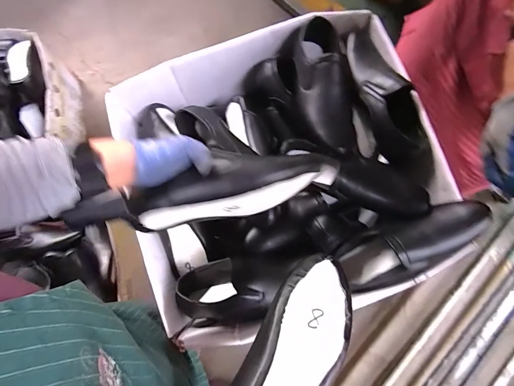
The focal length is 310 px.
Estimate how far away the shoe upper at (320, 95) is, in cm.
62.1
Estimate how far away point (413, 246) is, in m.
0.518
